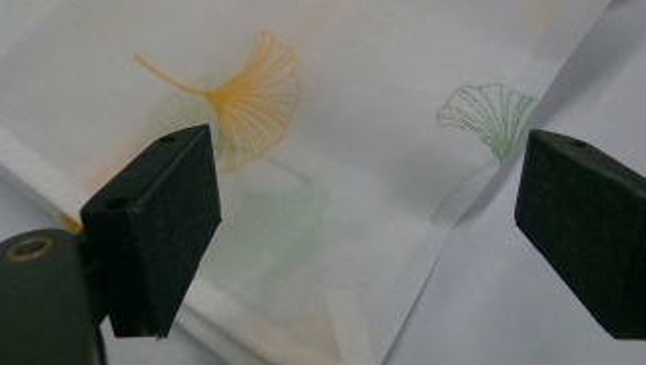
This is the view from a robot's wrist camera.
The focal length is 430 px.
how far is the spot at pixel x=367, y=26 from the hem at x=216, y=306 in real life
~5.6 in

